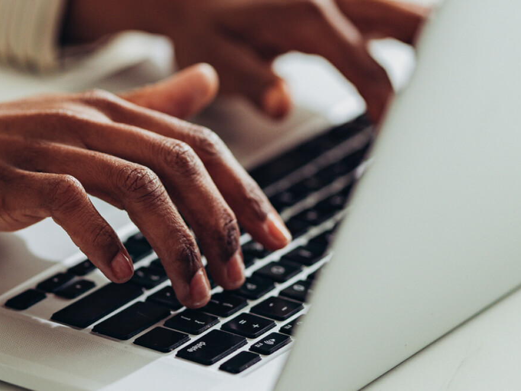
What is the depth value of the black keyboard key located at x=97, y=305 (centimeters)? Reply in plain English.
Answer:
It's 49.4 cm away.
